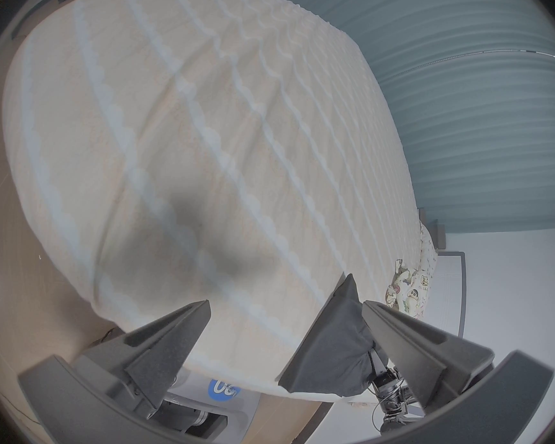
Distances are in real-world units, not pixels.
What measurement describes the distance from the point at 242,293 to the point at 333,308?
6.29 inches

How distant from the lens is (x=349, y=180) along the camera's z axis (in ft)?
1.004

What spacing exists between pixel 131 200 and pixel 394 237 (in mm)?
694

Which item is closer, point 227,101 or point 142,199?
point 142,199

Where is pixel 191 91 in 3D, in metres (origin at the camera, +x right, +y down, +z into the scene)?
(-0.082, -0.123, 0.123)

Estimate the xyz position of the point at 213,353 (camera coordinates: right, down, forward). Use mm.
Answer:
(-63, 127, 129)

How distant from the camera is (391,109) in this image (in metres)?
1.003

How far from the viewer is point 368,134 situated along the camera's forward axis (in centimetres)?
42.6

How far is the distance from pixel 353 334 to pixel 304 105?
0.404 meters

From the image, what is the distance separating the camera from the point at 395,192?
59.6cm

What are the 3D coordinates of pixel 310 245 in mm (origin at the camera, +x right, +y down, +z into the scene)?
(45, 31, 221)

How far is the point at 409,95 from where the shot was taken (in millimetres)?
848

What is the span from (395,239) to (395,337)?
2.122ft

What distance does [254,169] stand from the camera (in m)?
0.168

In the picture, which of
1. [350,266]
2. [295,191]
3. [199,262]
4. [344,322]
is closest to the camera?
[199,262]

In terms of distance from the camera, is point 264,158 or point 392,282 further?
point 392,282

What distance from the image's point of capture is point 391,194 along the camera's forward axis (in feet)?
1.781

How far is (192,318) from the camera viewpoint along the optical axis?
0.238ft

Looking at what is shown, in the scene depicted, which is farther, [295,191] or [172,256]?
[295,191]

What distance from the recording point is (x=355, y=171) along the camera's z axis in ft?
1.081

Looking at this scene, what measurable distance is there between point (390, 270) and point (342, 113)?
1.695 feet

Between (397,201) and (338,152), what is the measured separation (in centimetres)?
51.7

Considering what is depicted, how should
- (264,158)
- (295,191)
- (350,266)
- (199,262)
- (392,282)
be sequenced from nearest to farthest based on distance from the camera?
(199,262) < (264,158) < (295,191) < (350,266) < (392,282)
